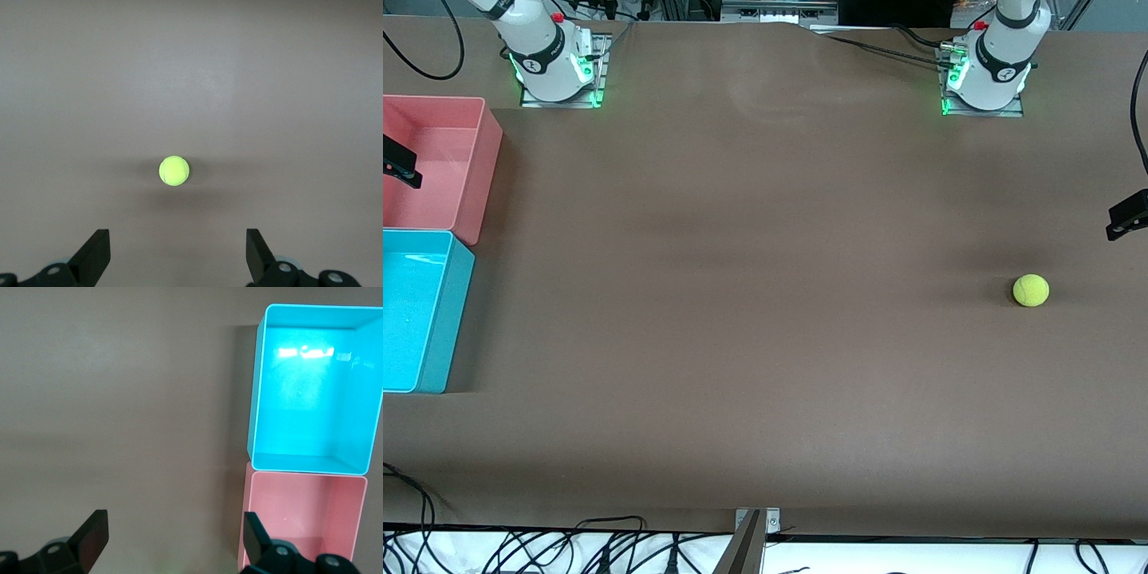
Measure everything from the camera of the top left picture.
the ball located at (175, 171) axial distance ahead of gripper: 311 mm
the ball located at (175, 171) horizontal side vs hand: left
